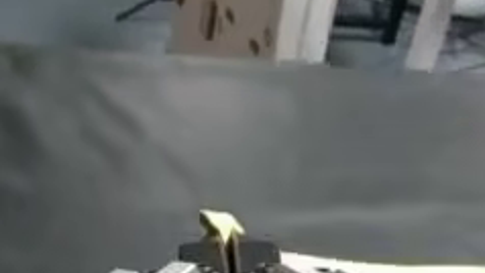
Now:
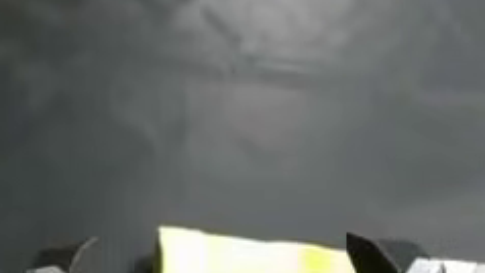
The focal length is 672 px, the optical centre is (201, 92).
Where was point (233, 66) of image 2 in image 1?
[192, 210]
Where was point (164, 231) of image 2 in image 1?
out of view
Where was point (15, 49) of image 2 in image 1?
out of view
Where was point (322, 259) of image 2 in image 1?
out of view
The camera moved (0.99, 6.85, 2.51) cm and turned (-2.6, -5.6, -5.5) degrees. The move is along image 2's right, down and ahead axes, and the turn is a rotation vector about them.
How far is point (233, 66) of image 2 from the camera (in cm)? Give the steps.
Match in image 1: (192, 210)
Lens distortion: small
Without the rotation = (192, 210) rotated by (2.6, 5.6, 5.5) degrees = (248, 181)
Parallax in y = 181 - 66 = 115 px
Pixels from centre = 181 - 92 = 89 px
Depth = (focal length · move down - pixels from centre · move ahead) / parallax = (672 · 6.85 - 89 · 2.51) / 115 = (4603.2 - 223.39) / 115 = 4379.81 / 115 = 38.1 cm
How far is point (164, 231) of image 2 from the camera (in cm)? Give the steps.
Match in image 1: out of view, so can't triangulate
Depth by eye ≈ 25.9 cm
